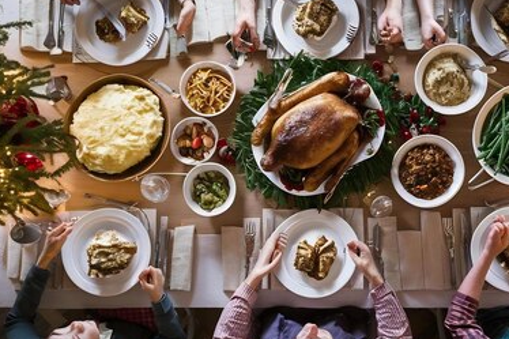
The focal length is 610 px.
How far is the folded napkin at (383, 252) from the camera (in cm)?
191.0
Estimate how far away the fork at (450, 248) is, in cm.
191.3
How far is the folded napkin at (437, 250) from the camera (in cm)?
190.6
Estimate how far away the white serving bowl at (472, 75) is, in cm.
191.8
